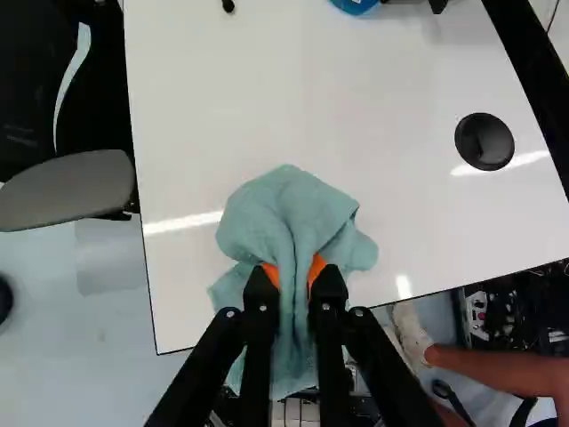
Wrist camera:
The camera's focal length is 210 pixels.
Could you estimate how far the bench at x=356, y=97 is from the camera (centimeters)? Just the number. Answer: 31.7
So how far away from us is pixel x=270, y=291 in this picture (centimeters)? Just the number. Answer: 13.0
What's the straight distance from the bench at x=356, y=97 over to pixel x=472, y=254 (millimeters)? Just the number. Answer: 276
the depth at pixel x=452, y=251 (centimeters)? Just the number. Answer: 28.5
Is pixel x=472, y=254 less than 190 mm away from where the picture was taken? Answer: nope
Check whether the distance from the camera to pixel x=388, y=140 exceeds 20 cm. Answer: yep
